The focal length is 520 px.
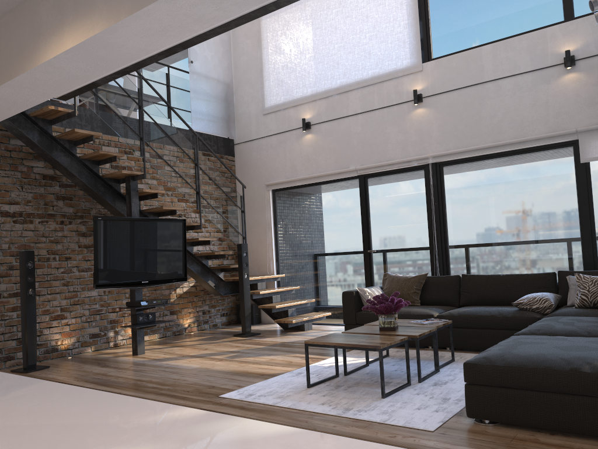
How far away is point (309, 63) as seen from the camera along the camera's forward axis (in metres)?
7.48

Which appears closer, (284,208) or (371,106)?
(371,106)

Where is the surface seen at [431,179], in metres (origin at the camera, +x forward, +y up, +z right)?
(6.41, 0.65, 1.64)

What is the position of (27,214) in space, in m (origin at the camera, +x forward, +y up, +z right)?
(5.67, 0.19, -2.98)

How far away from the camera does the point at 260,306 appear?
687cm

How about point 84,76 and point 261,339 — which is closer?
point 84,76

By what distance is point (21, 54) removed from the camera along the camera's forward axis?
10.7 feet

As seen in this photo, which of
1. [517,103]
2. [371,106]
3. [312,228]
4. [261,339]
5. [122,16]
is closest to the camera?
[122,16]

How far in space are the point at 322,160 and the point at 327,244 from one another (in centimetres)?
120

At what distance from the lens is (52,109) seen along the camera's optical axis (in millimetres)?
5076

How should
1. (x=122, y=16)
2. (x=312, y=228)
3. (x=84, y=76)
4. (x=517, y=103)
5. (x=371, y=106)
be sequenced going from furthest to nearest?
(x=312, y=228)
(x=371, y=106)
(x=517, y=103)
(x=84, y=76)
(x=122, y=16)

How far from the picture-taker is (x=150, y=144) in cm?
589

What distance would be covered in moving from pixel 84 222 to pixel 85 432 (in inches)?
229

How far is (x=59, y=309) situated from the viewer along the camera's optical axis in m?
5.88

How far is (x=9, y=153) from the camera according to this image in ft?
18.3

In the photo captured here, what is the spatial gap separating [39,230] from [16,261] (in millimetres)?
415

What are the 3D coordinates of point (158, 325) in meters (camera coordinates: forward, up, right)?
(6.95, -1.24, -1.88)

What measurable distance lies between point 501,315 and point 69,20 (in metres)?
4.11

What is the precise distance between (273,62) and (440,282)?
14.0 feet

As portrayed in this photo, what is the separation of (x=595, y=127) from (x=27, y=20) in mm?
5144

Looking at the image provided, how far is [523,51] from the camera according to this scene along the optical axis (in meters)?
5.74

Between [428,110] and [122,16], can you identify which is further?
[428,110]

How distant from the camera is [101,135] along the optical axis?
546 cm
